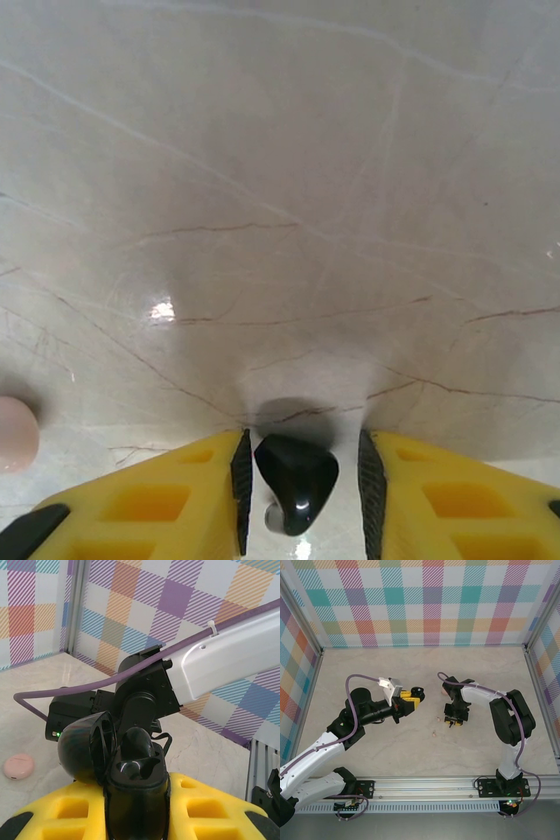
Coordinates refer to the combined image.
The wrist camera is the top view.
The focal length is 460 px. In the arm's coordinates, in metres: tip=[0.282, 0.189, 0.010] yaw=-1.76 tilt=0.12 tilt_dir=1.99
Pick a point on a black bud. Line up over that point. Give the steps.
Black bud: pixel (296, 484)
Spot straight below the gripper: (304, 454)
Gap right in the image ≈ 0.000 m
Gap up in the image ≈ 0.000 m
Image right, in the arm's axes = (cos(yaw), sin(yaw)) = (cos(-1.76), sin(-1.76)) = (-0.188, -0.982)
Image up, in the arm's axes = (-sin(yaw), cos(yaw)) = (0.982, -0.188)
Move = gap right × image right + gap up × image up = 0.000 × (-0.188, -0.982) + 0.000 × (0.982, -0.188) = (0.000, 0.000) m
Goal = tip + move = (0.282, 0.189) + (0.000, 0.000) = (0.282, 0.189) m
Distance to move = √(0.000² + 0.000²) = 0.000 m
Already lined up (within 0.02 m)? 0.000 < 0.02, so yes
